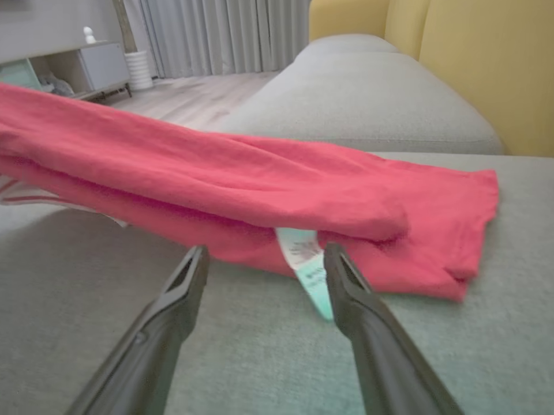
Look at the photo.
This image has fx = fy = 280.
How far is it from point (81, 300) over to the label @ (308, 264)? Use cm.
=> 14.9
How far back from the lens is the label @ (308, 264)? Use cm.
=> 16.6
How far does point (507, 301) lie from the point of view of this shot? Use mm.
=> 159
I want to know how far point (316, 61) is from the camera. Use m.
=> 1.140
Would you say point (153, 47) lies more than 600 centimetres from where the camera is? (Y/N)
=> N
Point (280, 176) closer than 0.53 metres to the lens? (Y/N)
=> Y
